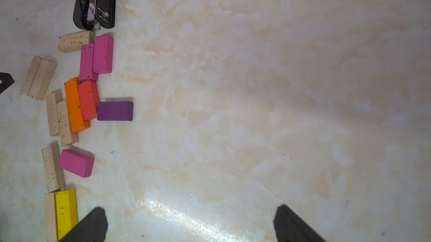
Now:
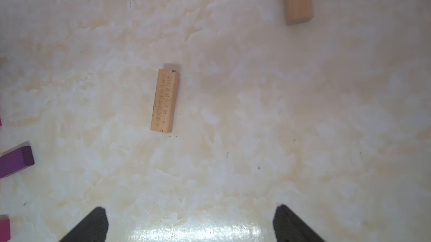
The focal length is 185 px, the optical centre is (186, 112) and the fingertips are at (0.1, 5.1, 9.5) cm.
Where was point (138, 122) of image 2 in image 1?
[253, 126]
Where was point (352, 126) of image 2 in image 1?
out of view
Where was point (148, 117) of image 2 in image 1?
[265, 126]
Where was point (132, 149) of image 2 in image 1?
[237, 149]
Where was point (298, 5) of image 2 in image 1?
out of view
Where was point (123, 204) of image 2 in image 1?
[208, 197]
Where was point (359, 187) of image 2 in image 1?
out of view
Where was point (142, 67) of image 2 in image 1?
[276, 72]
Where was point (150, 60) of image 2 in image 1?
[288, 68]
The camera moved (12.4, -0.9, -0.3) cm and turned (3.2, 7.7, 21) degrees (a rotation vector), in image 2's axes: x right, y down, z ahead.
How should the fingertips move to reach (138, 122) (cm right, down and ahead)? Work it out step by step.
In image 1: (253, 126)
Lens distortion: small
With the camera's turn undone = (253, 126) rotated by (-3.2, -7.7, -21) degrees = (229, 116)
Disparity in x = 229 - 138 = 91 px
Pixels from centre = 229 - 186 = 43 px
Depth = (focal length · move right - pixels from centre · move ahead) / disparity = (185 · 12.4 - 43 · (-0.3)) / 91 = (2294 - (-12.9)) / 91 = 2306.9 / 91 = 25.4 cm
Right of the camera = (x - centre x) · depth / focal length = (138 - 186) · 25.4 / 185 = -6.6 cm
Down from the camera = (y - centre y) · depth / focal length = (122 - 112) · 25.4 / 185 = 1.4 cm
From the fingertips = (right, down, depth) - fingertips = (-6.6, 1.4, 25.4) - (0.1, 5.1, 9.5) = (-6.7, -3.7, 15.9) cm
Between the fingers? no
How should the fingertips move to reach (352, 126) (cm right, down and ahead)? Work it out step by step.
In image 1: out of view, so can't triangulate
Depth by eye ≈ 20.2 cm
Right of the camera = (x - centre x) · depth / focal length = (352 - 186) · 20.2 / 185 = 18.1 cm
Down from the camera = (y - centre y) · depth / focal length = (126 - 112) · 20.2 / 185 = 1.5 cm
From the fingertips = (right, down, depth) - fingertips = (18.1, 1.5, 20.2) - (0.1, 5.1, 9.5) = (18.0, -3.6, 10.7) cm
Between the fingers? no
